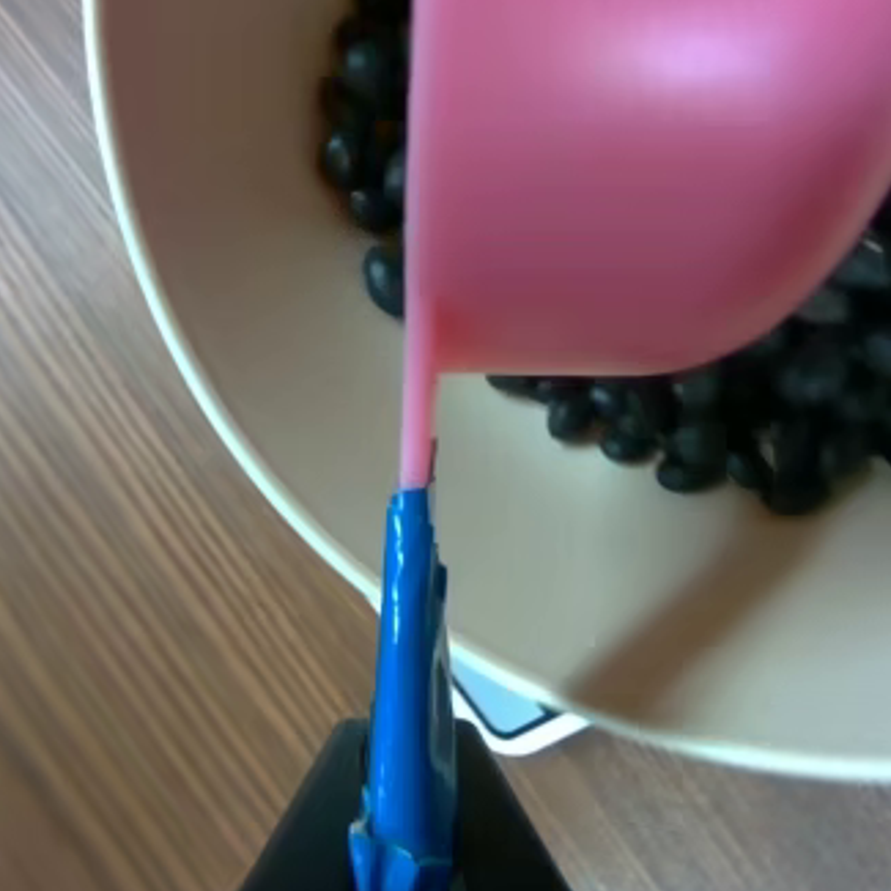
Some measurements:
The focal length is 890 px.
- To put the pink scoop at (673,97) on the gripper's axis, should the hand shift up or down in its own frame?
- It's up.
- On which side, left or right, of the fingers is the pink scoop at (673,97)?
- For the pink scoop at (673,97), it's right.
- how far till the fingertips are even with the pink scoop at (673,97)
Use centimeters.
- That'd be 1.1 centimeters.
